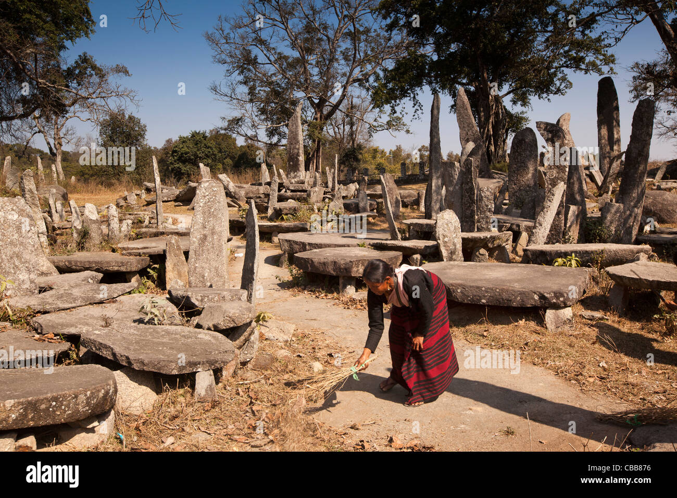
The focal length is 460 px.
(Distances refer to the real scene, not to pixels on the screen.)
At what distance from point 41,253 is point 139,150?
21.4m

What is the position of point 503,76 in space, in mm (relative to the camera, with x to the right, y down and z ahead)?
(7981, -8333, 22219)

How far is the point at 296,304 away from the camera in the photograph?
6.82 metres

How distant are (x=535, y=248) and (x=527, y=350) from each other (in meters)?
2.69

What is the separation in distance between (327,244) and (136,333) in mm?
4819

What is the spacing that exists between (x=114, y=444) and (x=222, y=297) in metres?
1.84

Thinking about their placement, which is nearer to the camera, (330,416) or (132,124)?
(330,416)

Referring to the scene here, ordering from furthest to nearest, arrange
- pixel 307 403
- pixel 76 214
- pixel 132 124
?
1. pixel 132 124
2. pixel 76 214
3. pixel 307 403

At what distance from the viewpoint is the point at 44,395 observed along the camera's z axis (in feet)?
8.84

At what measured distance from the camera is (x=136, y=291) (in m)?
6.14

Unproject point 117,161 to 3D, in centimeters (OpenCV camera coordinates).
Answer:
(-1023, -407, 2134)

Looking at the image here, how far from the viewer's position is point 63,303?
488 cm

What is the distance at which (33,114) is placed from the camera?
20922 mm

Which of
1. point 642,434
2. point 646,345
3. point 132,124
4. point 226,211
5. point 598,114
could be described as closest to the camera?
point 642,434

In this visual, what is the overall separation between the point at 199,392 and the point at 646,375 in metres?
4.04

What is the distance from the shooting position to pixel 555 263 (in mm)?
6809

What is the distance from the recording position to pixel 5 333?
4129mm

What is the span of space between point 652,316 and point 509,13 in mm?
16510

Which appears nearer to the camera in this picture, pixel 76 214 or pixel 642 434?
pixel 642 434

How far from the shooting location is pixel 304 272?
7926 millimetres

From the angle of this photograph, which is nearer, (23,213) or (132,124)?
(23,213)

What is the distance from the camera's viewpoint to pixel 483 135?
66.9ft

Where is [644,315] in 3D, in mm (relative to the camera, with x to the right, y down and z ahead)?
(3763, 822, 5652)
